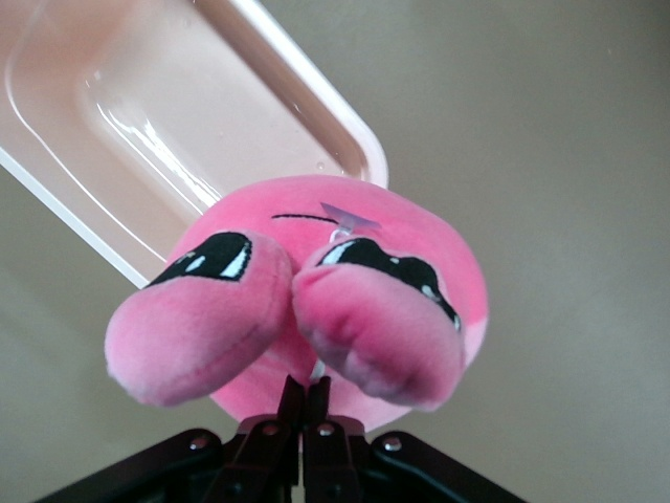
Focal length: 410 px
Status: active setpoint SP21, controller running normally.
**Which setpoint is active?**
The active setpoint is SP21.

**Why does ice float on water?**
Ice floats because it is less dense than liquid water.

**Depth estimate for the toy seen at (314,313), please. No need to be exact.**
15 cm

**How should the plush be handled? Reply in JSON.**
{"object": "pink plush toy", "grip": "gentle but firm", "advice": "Hold it by a soft, thick part and avoid pulling on the seams or tag."}

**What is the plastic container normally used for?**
It is normally used for holding or storing things.

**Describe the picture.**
A pink plush toy with large black-and-white embroidered eyes sits in front of a black gripper, with a pale plastic tub behind it on a plain grey-green surface.

